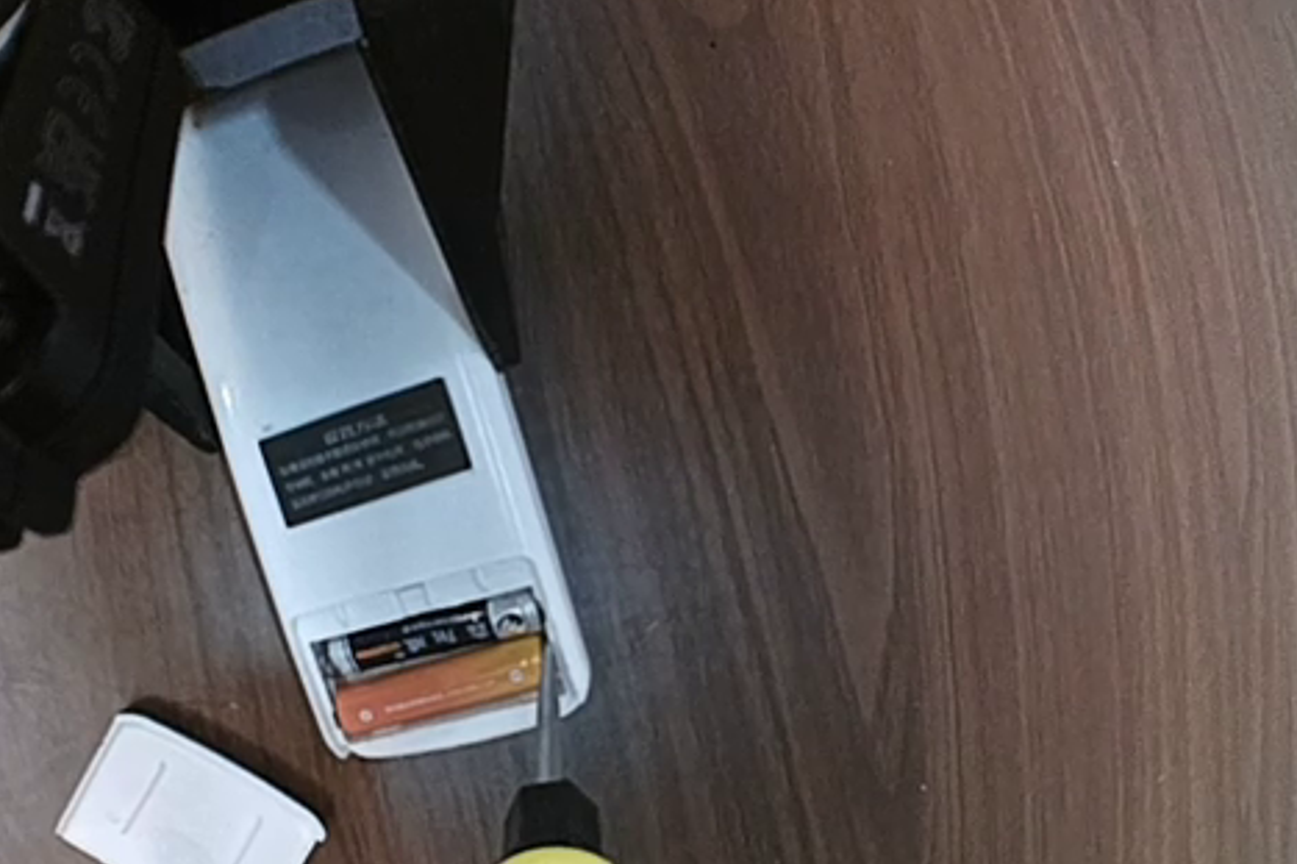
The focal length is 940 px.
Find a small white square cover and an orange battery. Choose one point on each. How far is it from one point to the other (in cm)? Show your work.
Small white square cover: pixel (212, 843), depth: about 18.0 cm
Orange battery: pixel (490, 676), depth: about 17.3 cm
Gap in the image plane: about 7.0 cm
Depth gap = 18.0 - 17.3 = 0.7 cm
Distance = sqrt(gap in the image plane^2 + depth gap^2) = sqrt(7.0^2 + 0.7^2) = 7.0 cm
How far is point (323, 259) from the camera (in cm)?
15.6
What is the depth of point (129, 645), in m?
0.177
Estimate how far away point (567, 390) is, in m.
0.204
